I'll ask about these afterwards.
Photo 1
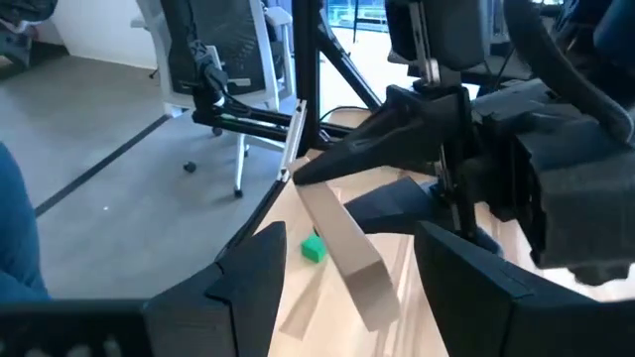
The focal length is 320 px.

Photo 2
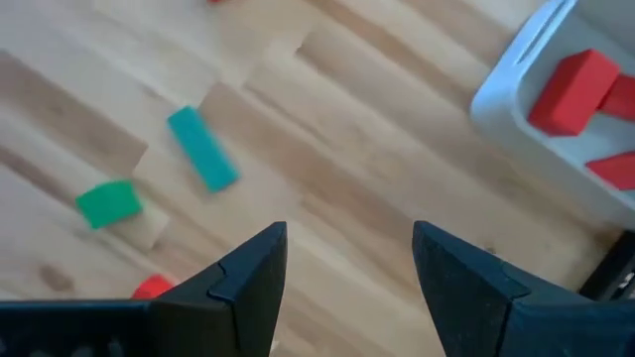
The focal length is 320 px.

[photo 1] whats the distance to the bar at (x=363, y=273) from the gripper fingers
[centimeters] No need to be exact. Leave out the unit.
2

